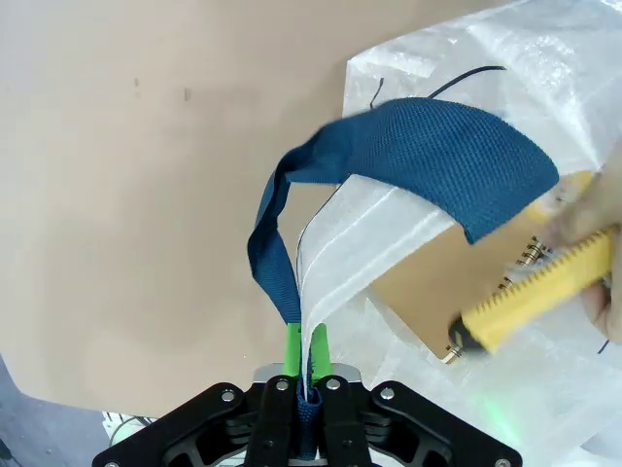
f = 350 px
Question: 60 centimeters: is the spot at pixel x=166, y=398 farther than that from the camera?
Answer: no

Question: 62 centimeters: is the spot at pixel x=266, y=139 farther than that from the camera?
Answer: no

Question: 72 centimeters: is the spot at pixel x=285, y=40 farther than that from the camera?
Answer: no

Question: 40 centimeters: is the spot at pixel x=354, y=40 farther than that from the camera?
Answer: no

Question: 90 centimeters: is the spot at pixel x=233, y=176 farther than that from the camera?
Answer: no

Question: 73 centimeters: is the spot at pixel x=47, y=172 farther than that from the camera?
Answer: no

